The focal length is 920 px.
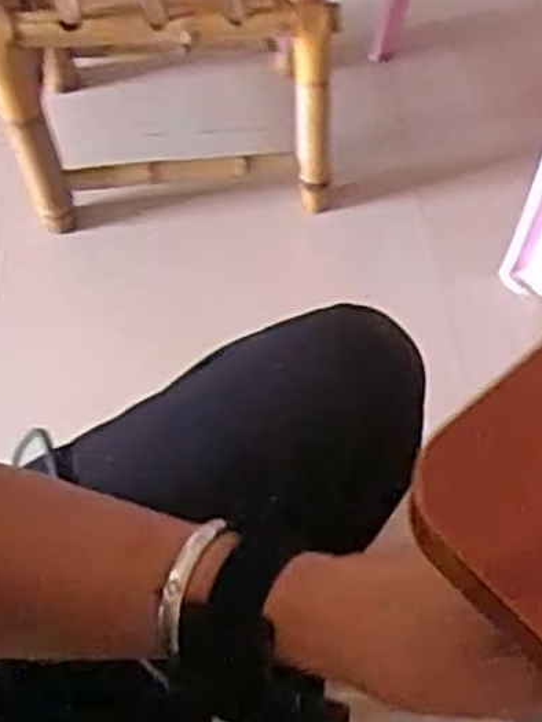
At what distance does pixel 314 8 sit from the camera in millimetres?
1026

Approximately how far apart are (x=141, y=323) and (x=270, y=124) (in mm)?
355

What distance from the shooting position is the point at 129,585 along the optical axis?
34.9 cm

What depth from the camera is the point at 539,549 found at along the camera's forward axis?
8.33 inches

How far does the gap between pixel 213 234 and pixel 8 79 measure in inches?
13.06

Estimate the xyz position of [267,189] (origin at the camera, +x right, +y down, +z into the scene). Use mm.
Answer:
(-2, -226, 1223)

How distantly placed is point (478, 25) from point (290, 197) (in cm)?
44.3

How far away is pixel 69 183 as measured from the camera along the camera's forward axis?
1188 millimetres

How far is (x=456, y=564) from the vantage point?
8.43 inches

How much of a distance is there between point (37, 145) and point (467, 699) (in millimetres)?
964

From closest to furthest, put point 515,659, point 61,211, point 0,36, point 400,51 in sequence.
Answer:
1. point 515,659
2. point 0,36
3. point 61,211
4. point 400,51

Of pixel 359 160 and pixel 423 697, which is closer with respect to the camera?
pixel 423 697

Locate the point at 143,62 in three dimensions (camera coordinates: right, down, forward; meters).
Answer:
(-0.176, -0.423, 1.343)

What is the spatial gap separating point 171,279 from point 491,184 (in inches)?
17.78

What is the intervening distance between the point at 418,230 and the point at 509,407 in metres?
1.039

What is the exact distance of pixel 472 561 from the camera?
0.212 metres

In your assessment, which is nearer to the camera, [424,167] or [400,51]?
[424,167]

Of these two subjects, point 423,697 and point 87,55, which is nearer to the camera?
point 423,697

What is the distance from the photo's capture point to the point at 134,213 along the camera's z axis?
4.052ft

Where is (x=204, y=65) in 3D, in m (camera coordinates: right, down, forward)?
(-0.092, -0.427, 1.356)

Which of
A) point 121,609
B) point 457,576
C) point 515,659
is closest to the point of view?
point 457,576

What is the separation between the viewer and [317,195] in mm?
1227

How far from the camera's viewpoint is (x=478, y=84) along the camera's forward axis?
1.348 metres
